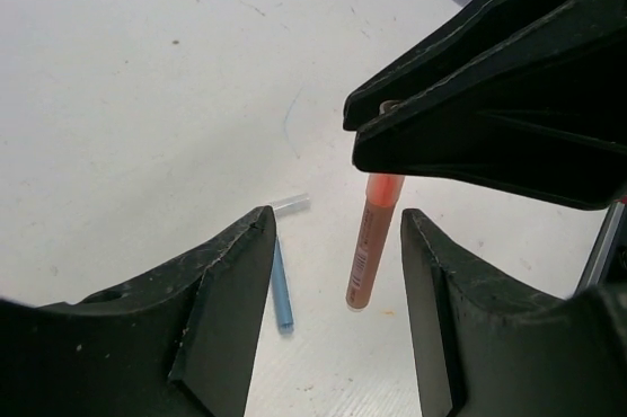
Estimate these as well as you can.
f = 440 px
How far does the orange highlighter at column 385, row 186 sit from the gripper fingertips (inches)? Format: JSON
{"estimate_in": 0.8}

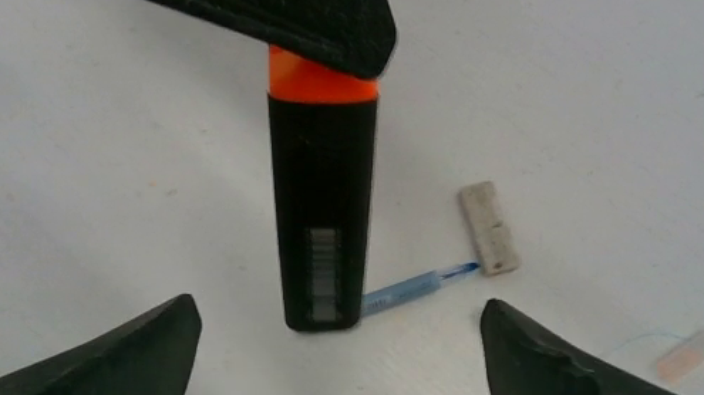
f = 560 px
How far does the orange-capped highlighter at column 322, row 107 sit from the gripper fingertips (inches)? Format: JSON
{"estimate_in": 2.1}

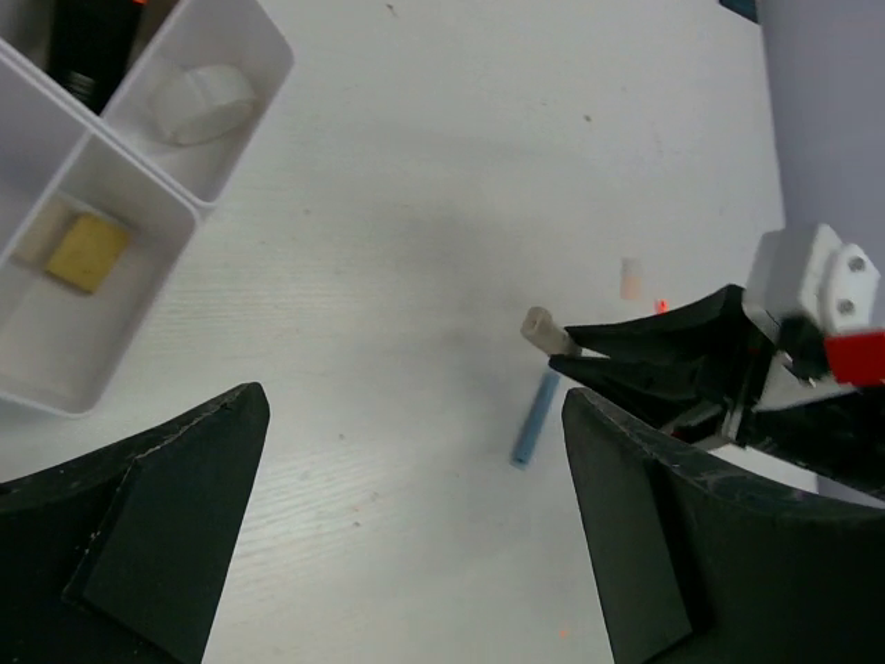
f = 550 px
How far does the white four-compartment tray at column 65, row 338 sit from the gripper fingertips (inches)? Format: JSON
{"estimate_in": 7.8}

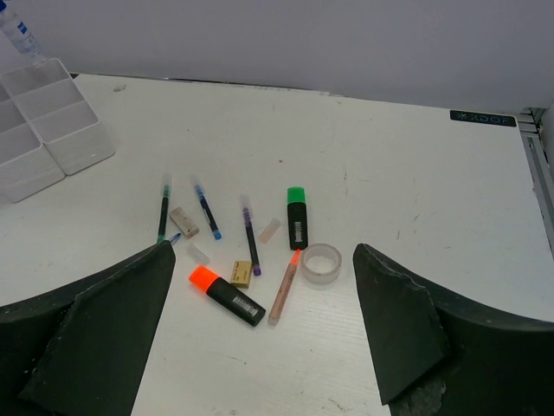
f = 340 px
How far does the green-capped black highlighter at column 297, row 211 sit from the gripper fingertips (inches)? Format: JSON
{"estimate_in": 13.1}

